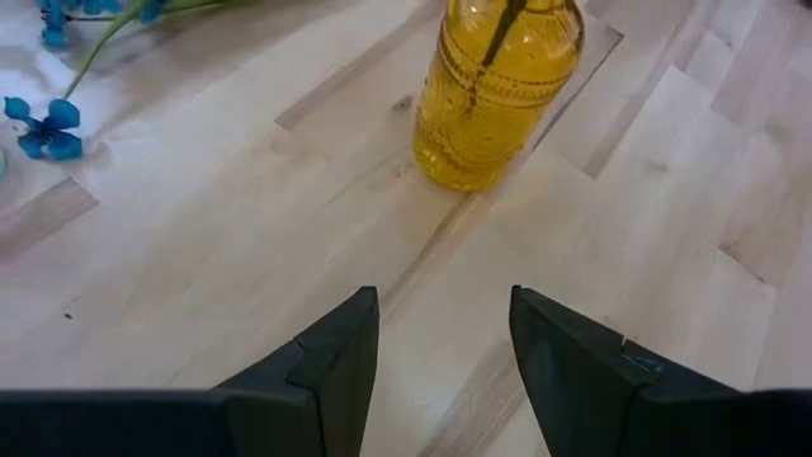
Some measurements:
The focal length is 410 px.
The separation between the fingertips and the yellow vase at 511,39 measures 4.7 in.
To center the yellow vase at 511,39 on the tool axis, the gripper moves 1.2 in right and 2.9 in up.
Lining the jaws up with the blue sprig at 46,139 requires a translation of 7.7 in left and 1.2 in up.
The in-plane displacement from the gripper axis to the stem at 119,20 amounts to 7.0 in left and 3.6 in up.
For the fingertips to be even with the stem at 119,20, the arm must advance 6.5 in.
